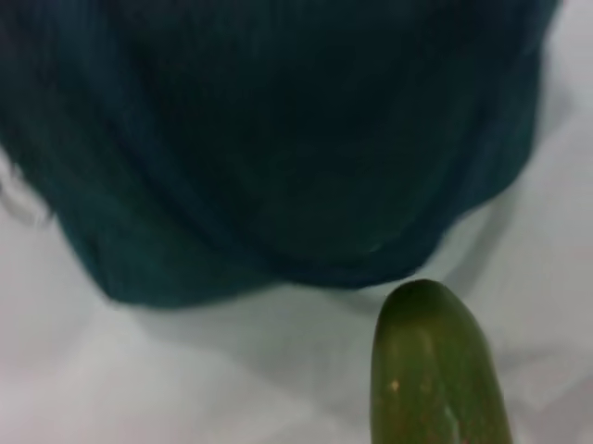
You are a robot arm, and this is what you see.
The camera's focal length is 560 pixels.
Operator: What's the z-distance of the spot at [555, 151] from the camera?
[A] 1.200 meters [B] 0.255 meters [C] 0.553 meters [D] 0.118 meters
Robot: [B]
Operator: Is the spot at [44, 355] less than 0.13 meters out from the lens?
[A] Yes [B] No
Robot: [B]
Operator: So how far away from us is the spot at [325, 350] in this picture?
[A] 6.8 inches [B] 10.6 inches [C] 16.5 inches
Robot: [B]
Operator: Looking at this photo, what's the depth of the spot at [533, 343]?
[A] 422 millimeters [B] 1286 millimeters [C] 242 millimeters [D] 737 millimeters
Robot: [C]
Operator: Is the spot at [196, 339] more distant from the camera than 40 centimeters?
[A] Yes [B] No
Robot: [B]
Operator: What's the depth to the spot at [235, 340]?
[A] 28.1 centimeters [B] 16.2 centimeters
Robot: [A]
